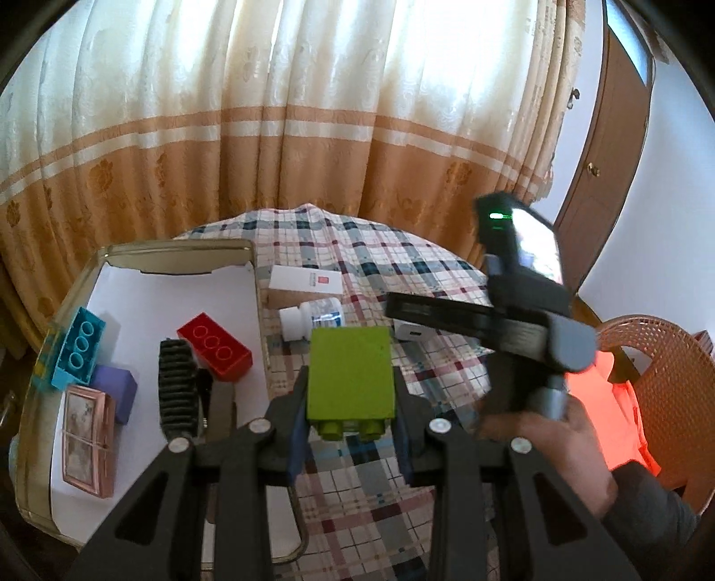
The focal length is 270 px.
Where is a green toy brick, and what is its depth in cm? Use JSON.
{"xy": [351, 373], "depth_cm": 9.7}
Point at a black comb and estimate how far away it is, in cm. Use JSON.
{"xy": [177, 387], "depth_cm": 13.9}
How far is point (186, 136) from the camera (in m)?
0.42
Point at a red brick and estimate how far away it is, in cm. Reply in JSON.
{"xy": [215, 347], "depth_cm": 19.2}
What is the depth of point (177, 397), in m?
0.14
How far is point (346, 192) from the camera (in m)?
0.56
